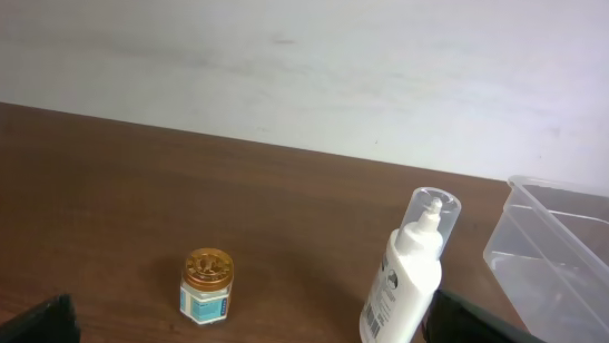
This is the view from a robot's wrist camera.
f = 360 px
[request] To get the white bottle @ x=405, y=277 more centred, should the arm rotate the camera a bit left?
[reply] no
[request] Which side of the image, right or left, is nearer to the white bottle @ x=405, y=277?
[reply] right
